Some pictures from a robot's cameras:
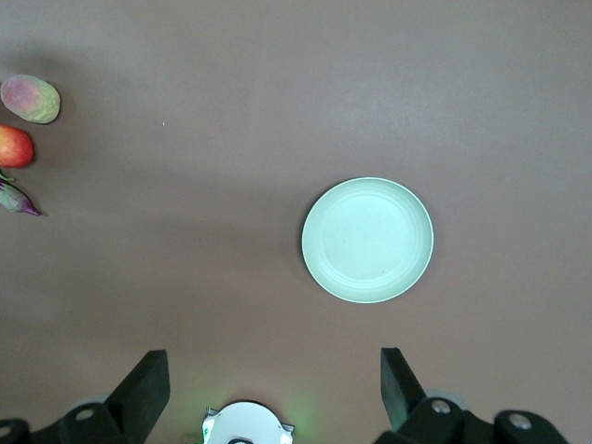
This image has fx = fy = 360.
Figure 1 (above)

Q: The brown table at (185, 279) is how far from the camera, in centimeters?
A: Approximately 68.1 centimetres.
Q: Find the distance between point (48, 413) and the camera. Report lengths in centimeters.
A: Approximately 77.3 centimetres.
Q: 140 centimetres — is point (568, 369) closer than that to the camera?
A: Yes.
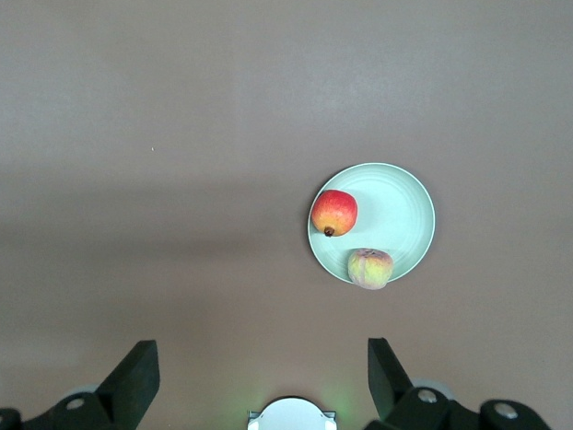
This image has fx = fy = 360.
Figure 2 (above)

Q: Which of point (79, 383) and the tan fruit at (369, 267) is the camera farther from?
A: Point (79, 383).
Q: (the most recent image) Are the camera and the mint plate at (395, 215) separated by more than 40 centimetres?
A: Yes.
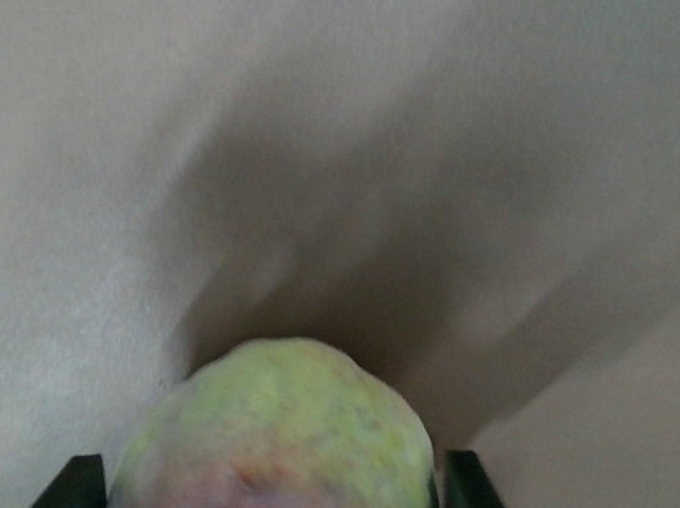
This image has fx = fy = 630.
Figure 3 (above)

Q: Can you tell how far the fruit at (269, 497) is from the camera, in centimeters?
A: Approximately 12.2 centimetres.
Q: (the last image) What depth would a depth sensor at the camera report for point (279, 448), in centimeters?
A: Approximately 12.8 centimetres.
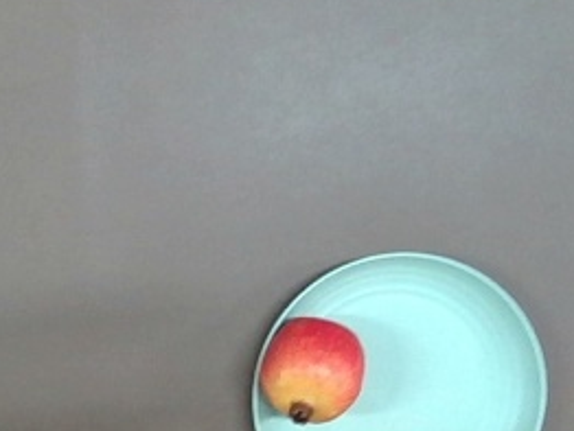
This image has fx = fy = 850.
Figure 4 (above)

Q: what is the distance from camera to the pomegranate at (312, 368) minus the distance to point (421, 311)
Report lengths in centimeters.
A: Approximately -8.7 centimetres.
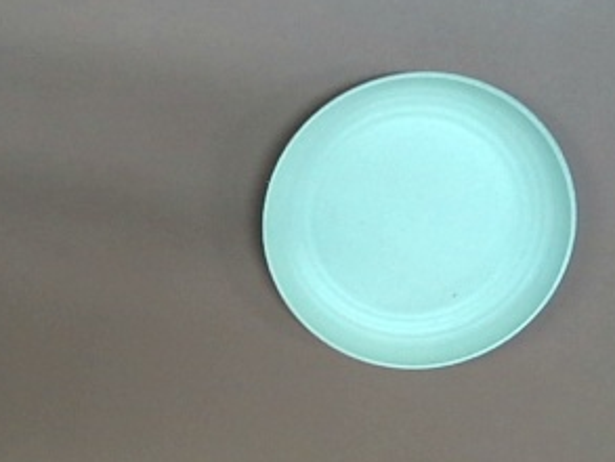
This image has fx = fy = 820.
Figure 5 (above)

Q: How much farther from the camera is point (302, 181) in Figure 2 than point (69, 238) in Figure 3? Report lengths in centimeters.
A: 47.4 centimetres.
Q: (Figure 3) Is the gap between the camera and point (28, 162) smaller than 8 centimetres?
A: No.
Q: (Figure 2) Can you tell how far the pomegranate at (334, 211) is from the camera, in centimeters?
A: Approximately 55.4 centimetres.
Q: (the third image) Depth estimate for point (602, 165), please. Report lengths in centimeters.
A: Approximately 14.2 centimetres.
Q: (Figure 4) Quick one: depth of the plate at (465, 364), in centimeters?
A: Approximately 66.4 centimetres.
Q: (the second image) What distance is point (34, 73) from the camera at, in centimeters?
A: Approximately 59.8 centimetres.
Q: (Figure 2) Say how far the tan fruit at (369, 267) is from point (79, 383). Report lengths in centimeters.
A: Approximately 64.5 centimetres.
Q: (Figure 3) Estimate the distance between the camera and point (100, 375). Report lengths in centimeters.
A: Approximately 17.0 centimetres.
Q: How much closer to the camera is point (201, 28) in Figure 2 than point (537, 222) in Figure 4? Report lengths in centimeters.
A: 9.2 centimetres.
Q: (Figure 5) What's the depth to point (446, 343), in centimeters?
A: Approximately 62.2 centimetres.
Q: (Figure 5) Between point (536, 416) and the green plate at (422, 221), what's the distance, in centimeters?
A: Approximately 18.7 centimetres.
